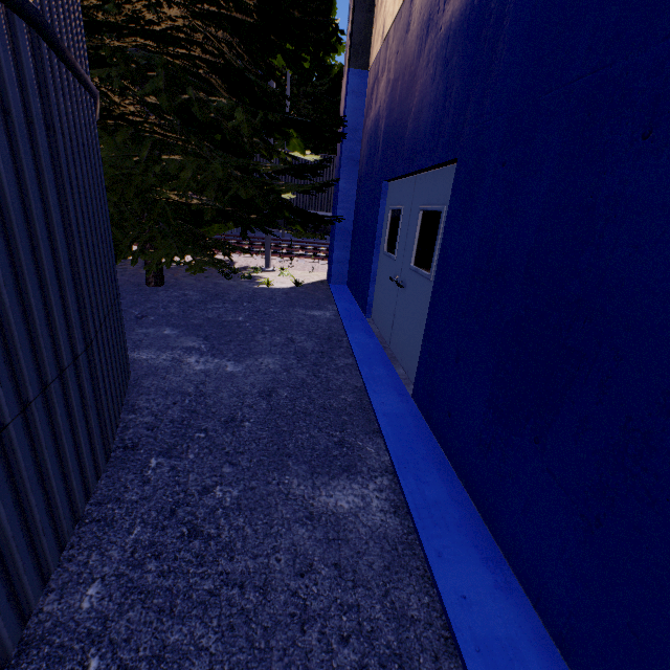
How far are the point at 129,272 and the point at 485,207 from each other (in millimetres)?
8975

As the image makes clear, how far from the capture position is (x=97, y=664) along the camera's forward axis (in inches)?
59.3

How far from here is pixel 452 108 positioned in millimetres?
3201

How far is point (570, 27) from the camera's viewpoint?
1.81 m

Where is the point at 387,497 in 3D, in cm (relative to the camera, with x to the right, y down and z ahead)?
(40, 124, 254)

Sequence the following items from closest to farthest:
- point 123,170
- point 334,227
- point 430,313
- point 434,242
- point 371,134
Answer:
point 430,313, point 434,242, point 123,170, point 371,134, point 334,227

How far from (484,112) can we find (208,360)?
3.95 meters

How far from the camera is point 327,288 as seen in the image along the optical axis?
29.8 feet

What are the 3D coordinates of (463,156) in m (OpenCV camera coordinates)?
(1.13, -1.57, 2.94)

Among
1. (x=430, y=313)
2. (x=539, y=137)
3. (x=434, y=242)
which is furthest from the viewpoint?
(x=434, y=242)

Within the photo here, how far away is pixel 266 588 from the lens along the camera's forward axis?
1.87 metres

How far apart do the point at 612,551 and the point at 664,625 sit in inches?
9.7

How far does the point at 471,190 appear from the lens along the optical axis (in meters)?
2.77

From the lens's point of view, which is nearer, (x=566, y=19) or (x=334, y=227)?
(x=566, y=19)

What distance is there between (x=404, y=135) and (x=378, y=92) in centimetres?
271

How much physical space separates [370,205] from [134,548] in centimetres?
648

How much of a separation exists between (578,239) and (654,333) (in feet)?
2.00

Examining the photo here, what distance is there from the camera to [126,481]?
2.47m

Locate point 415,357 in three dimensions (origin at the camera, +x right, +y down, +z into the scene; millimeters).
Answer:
(994, 279, 4156)

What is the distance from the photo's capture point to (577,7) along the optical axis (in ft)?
5.79

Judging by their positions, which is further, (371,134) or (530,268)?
(371,134)

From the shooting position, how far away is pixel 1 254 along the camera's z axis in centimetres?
147
